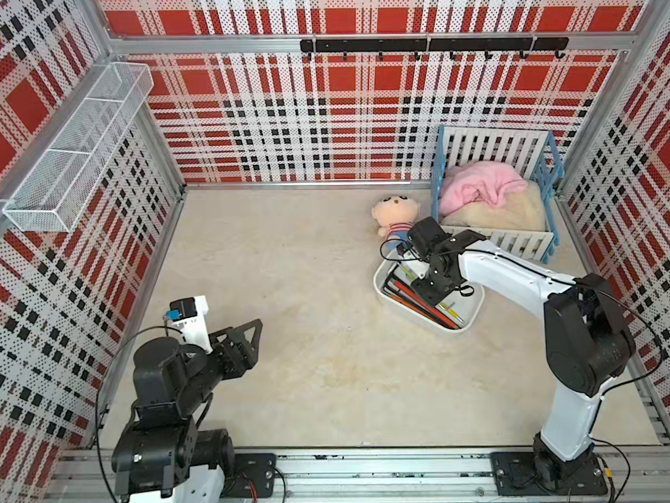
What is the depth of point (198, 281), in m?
1.02
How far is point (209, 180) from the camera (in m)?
1.27
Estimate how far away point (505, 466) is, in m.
0.75
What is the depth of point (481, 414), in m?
0.83
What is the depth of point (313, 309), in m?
0.98
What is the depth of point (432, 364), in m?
0.89
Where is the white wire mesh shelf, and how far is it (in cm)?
(51, 198), 69.5 cm
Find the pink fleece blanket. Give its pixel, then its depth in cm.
(465, 181), 100.9 cm
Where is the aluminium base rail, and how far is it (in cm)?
(279, 497), 72.3 cm
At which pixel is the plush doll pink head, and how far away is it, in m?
(398, 209), 1.067 m
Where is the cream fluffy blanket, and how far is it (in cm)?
(464, 186), 102.1 cm
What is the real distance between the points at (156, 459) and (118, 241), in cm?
65.4
